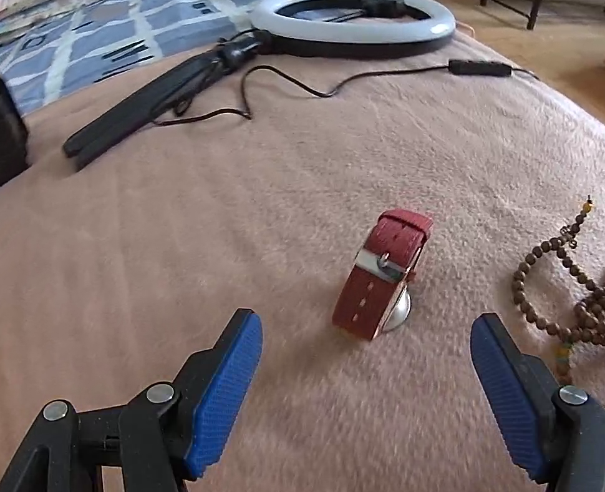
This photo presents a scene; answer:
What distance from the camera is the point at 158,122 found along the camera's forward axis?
296 mm

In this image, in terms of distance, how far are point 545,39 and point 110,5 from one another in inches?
61.61

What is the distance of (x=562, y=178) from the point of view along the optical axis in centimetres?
22.5

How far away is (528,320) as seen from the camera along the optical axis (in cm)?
16.3

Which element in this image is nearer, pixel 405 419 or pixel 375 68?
pixel 405 419

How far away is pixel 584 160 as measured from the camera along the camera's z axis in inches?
9.32

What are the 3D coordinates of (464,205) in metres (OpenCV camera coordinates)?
(0.097, -0.024, 0.217)

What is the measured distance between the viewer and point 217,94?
1.031ft

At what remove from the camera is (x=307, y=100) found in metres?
0.298

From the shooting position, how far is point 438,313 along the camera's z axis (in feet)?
0.576

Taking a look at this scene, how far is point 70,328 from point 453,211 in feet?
0.756

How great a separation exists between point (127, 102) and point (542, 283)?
32.9cm

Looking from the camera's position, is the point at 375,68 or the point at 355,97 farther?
the point at 375,68

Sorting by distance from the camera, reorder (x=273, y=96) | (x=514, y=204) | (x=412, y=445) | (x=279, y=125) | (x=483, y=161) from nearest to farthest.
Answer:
(x=412, y=445)
(x=514, y=204)
(x=483, y=161)
(x=279, y=125)
(x=273, y=96)

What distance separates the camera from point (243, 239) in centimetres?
21.2

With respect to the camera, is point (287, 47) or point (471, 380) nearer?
point (471, 380)

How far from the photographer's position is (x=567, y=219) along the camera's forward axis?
0.669 feet

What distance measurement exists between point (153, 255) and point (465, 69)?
1.047ft

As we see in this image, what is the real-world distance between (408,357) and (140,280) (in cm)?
14.4

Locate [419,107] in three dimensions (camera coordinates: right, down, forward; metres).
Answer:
(0.093, -0.113, 0.289)

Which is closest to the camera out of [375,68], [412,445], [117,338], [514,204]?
[412,445]

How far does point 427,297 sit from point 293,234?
80 mm

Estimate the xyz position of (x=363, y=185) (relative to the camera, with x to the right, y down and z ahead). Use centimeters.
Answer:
(3.8, -3.7, 23.3)
